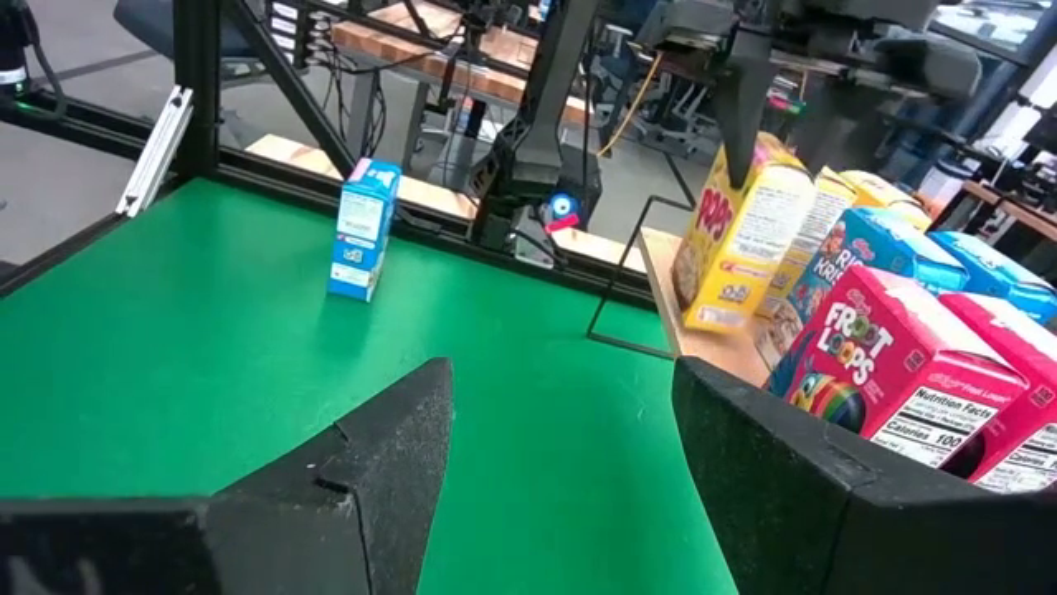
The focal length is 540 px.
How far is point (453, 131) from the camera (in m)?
2.401
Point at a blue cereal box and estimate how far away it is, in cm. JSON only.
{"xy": [369, 190], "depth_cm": 48.1}
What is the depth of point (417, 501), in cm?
8.1
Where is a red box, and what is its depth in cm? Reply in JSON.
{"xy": [1014, 448], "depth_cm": 22.0}
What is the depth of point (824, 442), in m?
0.070
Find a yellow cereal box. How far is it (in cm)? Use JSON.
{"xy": [834, 192], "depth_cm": 39.4}
